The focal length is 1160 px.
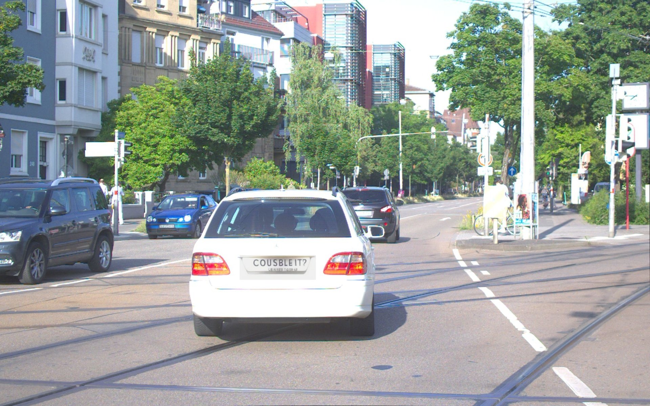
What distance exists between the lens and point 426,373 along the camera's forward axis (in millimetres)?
9706

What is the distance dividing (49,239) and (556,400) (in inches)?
438

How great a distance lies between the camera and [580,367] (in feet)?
33.4

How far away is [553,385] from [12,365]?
459 cm

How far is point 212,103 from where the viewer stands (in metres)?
50.0

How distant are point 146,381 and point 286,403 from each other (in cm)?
143

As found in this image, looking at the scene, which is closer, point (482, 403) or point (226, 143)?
point (482, 403)

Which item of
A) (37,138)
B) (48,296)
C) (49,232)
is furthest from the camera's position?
(37,138)

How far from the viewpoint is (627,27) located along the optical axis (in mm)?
59585

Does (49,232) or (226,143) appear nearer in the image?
(49,232)

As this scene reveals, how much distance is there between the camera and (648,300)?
16.6m

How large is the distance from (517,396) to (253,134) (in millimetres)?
42894

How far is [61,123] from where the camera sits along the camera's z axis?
55.3 metres

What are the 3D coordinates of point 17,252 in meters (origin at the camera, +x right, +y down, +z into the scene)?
(-4.66, 0.81, 17.72)

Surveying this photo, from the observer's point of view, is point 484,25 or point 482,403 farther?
point 484,25

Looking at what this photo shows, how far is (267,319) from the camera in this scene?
33.3 feet

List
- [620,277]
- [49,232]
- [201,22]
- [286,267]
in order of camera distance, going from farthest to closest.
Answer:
1. [201,22]
2. [620,277]
3. [49,232]
4. [286,267]

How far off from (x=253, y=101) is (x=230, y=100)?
1.46m

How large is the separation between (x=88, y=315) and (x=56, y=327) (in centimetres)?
127

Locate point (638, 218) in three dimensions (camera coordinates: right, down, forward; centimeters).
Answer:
(1174, 73, 4314)

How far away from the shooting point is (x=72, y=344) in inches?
448

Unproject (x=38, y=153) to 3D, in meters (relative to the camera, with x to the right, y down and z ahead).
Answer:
(-12.98, -2.05, 52.88)

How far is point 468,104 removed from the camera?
56.3 m
